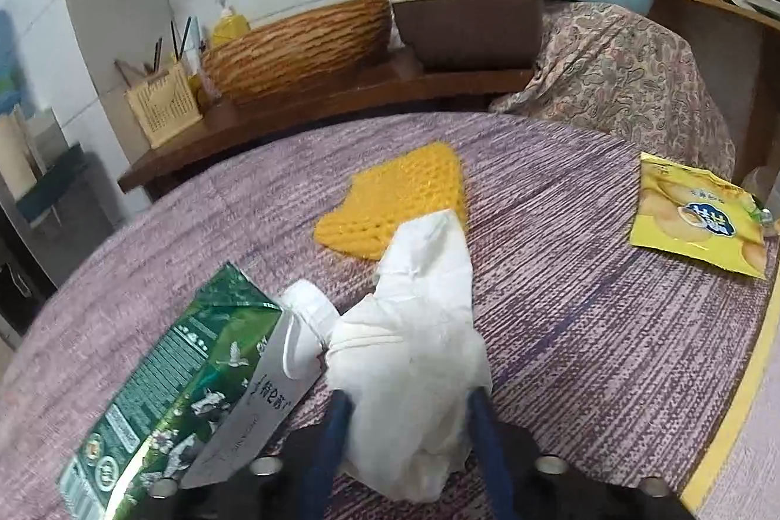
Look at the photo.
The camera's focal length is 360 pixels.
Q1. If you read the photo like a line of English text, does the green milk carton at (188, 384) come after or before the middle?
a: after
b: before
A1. b

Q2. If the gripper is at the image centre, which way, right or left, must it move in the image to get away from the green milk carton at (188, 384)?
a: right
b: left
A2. a

